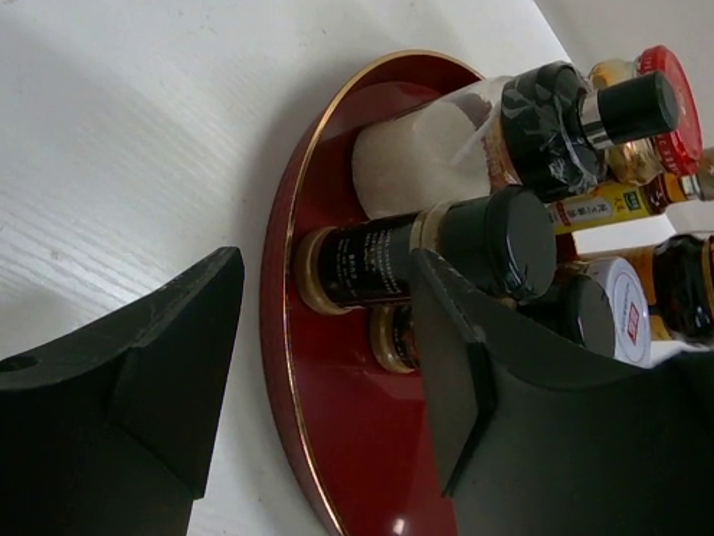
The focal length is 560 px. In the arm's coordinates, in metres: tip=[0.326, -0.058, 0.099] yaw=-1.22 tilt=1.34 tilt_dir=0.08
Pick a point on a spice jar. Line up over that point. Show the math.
Spice jar: at (536, 128)
Going straight down, the gripper lands at: (157, 296)
Error right in the picture ≈ 0.094 m
Error up in the picture ≈ 0.065 m
Picture right, in the arm's axes = (cos(yaw), sin(yaw)) = (cos(-1.22), sin(-1.22)) = (0.344, -0.939)
Picture up, in the arm's axes = (-sin(yaw), cos(yaw)) = (0.939, 0.344)
Move = error right × picture right + error up × picture up = 0.094 × (0.344, -0.939) + 0.065 × (0.939, 0.344) = (0.093, -0.066) m
Goal = tip + move = (0.326, -0.058) + (0.093, -0.066) = (0.419, -0.124) m
Length of the move = √(0.093² + (-0.066)²) = 0.114 m
Lined up before moving (within 0.02 m)? 0.114 ≥ 0.02, so no
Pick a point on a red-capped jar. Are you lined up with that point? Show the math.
Red-capped jar: at (674, 153)
Going straight down, the gripper lands at: (157, 296)
Error right in the picture ≈ 0.171 m
Error up in the picture ≈ 0.069 m
Picture right, in the arm's axes = (cos(yaw), sin(yaw)) = (cos(-1.22), sin(-1.22)) = (0.344, -0.939)
Picture up, in the arm's axes = (-sin(yaw), cos(yaw)) = (0.939, 0.344)
Move = error right × picture right + error up × picture up = 0.171 × (0.344, -0.939) + 0.069 × (0.939, 0.344) = (0.124, -0.137) m
Goal = tip + move = (0.326, -0.058) + (0.124, -0.137) = (0.450, -0.195) m
Length of the move = √(0.124² + (-0.137)²) = 0.185 m
Lined up (within 0.02 m)? 0.185 ≥ 0.02, so no
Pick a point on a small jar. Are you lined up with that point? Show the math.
Small jar: at (696, 275)
Going straight down, the gripper lands at: (157, 296)
Error right in the picture ≈ 0.247 m
Error up in the picture ≈ 0.024 m
Picture right, in the arm's axes = (cos(yaw), sin(yaw)) = (cos(-1.22), sin(-1.22)) = (0.344, -0.939)
Picture up, in the arm's axes = (-sin(yaw), cos(yaw)) = (0.939, 0.344)
Move = error right × picture right + error up × picture up = 0.247 × (0.344, -0.939) + 0.024 × (0.939, 0.344) = (0.108, -0.224) m
Goal = tip + move = (0.326, -0.058) + (0.108, -0.224) = (0.434, -0.282) m
Length of the move = √(0.108² + (-0.224)²) = 0.249 m
Lined up (within 0.02 m)? 0.249 ≥ 0.02, so no
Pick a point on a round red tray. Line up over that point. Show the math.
Round red tray: at (350, 420)
Going straight down, the gripper lands at: (157, 296)
Error right in the picture ≈ 0.101 m
Error up in the picture ≈ -0.045 m
Picture right, in the arm's axes = (cos(yaw), sin(yaw)) = (cos(-1.22), sin(-1.22)) = (0.344, -0.939)
Picture up, in the arm's axes = (-sin(yaw), cos(yaw)) = (0.939, 0.344)
Move = error right × picture right + error up × picture up = 0.101 × (0.344, -0.939) + (-0.045) × (0.939, 0.344) = (-0.008, -0.110) m
Goal = tip + move = (0.326, -0.058) + (-0.008, -0.110) = (0.318, -0.168) m
Length of the move = √((-0.008)² + (-0.110)²) = 0.110 m
Lined up before moving (within 0.02 m)? 0.110 ≥ 0.02, so no
